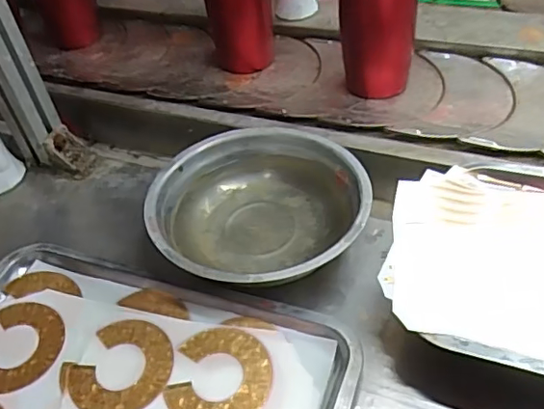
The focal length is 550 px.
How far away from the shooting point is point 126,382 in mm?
434

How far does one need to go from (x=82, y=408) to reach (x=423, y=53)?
22.40 inches

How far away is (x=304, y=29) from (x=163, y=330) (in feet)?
1.612

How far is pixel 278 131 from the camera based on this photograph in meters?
0.575

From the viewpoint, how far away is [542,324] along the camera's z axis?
0.386 metres

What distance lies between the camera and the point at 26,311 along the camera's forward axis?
486mm

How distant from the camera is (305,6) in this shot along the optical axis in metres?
0.775

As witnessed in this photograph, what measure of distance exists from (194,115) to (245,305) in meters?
0.263

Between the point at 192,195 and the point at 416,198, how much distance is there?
0.218 meters

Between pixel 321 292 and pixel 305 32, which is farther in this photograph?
pixel 305 32

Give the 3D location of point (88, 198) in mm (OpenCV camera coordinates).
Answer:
(-209, -7, 621)

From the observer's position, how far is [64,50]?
83.0 centimetres

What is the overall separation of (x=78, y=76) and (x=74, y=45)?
0.123 metres

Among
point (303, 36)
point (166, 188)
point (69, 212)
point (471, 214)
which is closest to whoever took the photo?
point (471, 214)

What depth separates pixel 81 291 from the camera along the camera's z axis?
50.0cm

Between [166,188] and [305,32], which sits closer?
[166,188]

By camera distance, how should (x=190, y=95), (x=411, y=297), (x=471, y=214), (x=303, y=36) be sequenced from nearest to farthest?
(x=411, y=297)
(x=471, y=214)
(x=190, y=95)
(x=303, y=36)

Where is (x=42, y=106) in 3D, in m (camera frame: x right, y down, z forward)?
(-0.259, -0.111, 0.619)

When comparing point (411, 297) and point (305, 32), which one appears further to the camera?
point (305, 32)

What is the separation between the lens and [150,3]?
0.877 metres

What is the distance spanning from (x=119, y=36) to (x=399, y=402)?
68.1cm

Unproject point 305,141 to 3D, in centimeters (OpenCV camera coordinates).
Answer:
(3.4, -6.4, 56.0)

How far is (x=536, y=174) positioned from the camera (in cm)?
48.9
